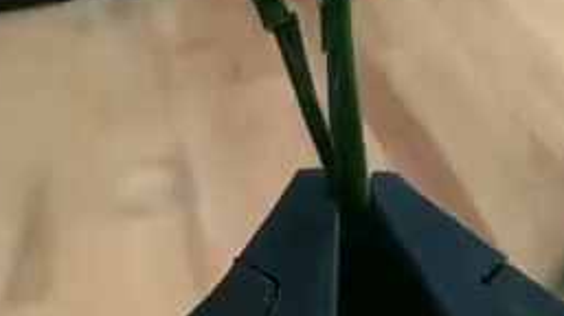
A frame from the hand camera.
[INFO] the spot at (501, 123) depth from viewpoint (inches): 21
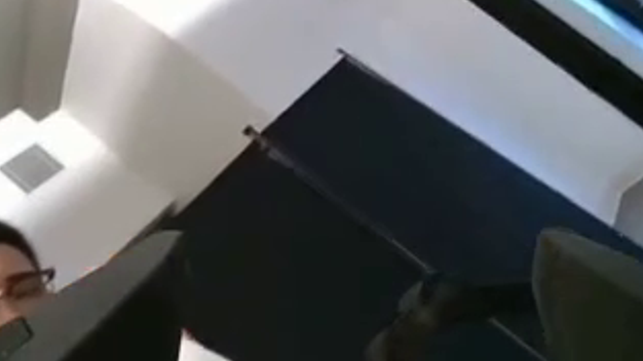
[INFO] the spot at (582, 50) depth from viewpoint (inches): 29
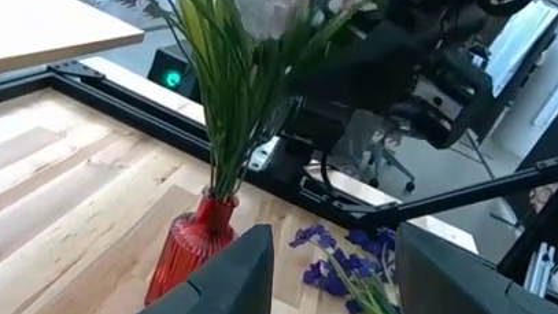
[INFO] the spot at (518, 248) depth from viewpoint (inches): 24
